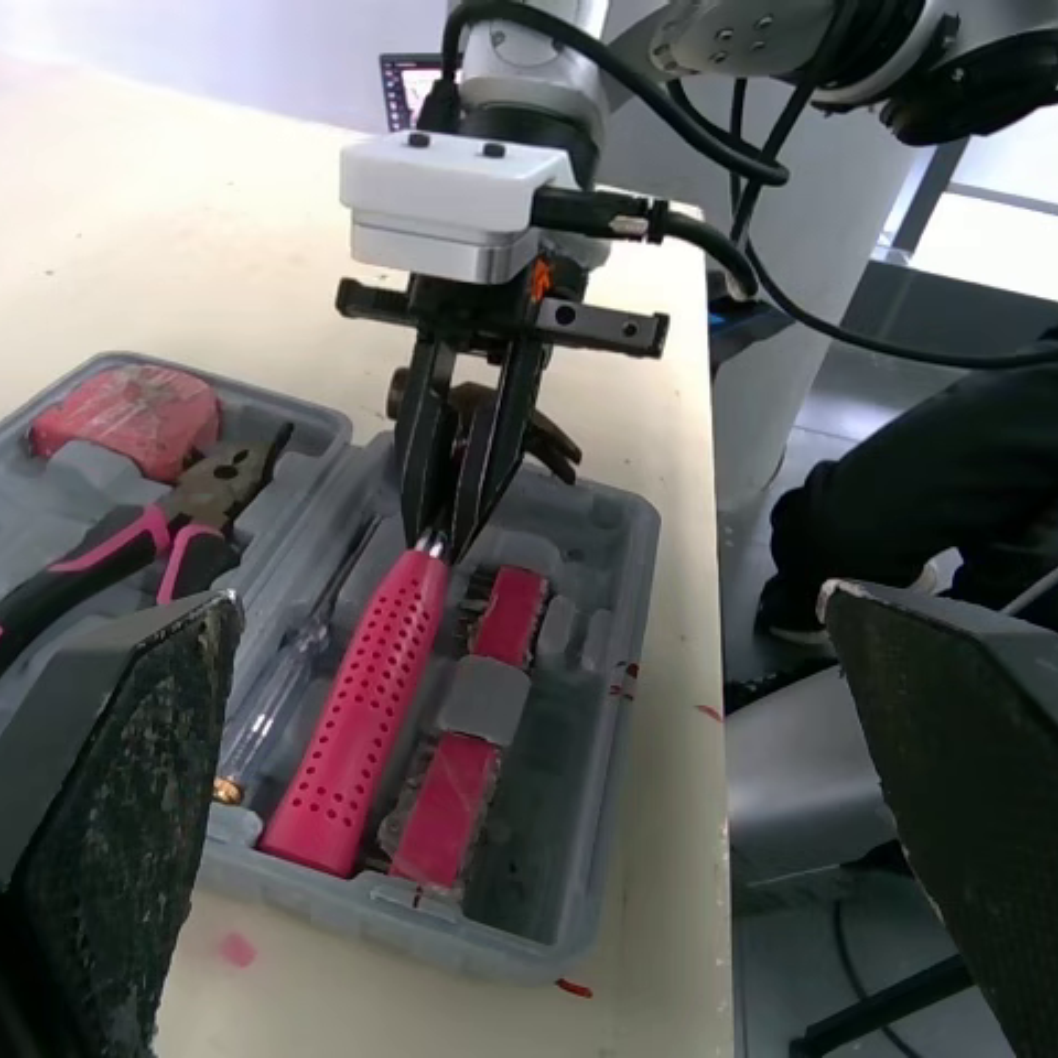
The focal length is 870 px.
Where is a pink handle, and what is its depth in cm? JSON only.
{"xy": [316, 825], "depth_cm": 20.5}
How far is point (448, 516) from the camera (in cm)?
28.6
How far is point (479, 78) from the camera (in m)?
0.265
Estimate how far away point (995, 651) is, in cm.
7.3
